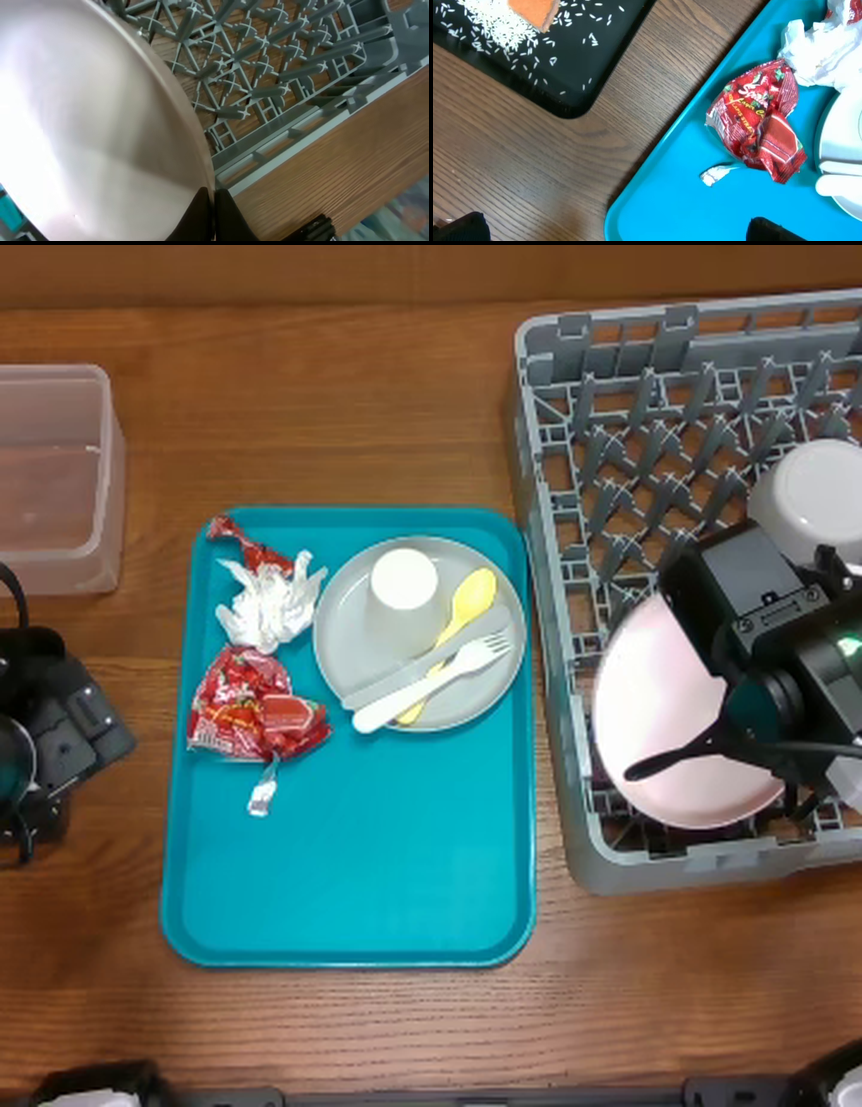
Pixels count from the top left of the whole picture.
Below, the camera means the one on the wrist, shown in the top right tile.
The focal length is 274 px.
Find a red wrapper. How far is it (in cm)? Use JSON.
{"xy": [760, 122], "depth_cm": 27.5}
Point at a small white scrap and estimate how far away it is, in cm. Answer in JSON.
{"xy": [717, 174], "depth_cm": 30.2}
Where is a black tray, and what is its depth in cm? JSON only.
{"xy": [583, 54], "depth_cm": 28.2}
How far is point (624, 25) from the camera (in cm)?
27.9
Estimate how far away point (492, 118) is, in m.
0.292
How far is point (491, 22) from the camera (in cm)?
27.4
